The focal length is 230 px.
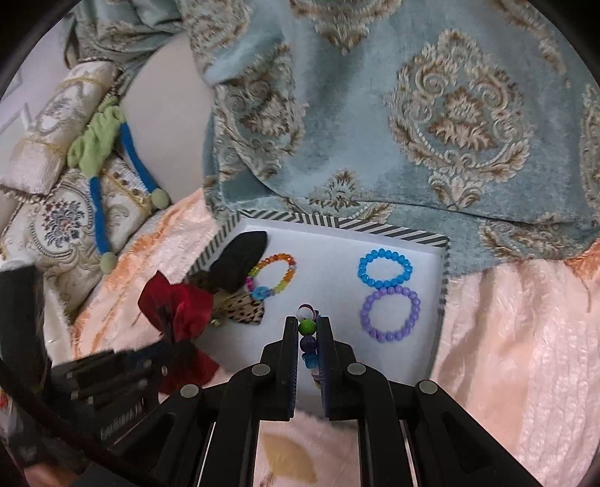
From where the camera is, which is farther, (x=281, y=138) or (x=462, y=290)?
(x=281, y=138)

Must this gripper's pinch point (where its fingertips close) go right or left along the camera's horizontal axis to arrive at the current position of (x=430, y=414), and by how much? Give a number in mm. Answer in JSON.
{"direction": "right", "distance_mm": 38}

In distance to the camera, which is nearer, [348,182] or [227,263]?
[227,263]

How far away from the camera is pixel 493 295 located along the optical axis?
18.6cm

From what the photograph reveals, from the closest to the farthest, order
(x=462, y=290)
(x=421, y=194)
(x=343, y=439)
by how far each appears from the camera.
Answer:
(x=343, y=439)
(x=462, y=290)
(x=421, y=194)

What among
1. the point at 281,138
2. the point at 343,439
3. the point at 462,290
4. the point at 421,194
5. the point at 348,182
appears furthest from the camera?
the point at 281,138

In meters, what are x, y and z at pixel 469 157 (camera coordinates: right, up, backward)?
(0.219, 0.143, -0.220)

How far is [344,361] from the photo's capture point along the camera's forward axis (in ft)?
0.28

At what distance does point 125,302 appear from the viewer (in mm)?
369

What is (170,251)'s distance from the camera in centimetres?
42.6

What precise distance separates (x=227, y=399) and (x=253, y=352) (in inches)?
7.82

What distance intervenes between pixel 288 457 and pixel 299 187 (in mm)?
381

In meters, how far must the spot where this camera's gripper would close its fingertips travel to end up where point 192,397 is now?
0.08

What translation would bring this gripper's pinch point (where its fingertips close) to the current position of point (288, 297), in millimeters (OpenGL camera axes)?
(-19, -3, -155)

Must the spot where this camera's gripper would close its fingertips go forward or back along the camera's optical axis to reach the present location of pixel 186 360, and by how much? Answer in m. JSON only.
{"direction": "forward", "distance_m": 0.031}

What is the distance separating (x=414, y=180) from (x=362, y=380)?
0.28 m

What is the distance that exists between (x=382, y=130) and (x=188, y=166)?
52.8cm

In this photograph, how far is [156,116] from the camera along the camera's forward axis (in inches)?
17.66

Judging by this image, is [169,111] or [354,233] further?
[169,111]

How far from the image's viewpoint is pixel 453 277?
24.0 cm

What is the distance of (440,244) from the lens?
9.65 inches

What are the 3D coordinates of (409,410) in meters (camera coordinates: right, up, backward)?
(0.036, -0.048, -0.060)

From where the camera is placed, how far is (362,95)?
0.807 ft

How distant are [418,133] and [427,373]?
0.28m

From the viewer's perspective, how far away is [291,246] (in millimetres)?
336

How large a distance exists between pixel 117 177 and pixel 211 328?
27.63 inches

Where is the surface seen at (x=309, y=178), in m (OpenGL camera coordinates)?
(0.013, 0.144, -0.363)
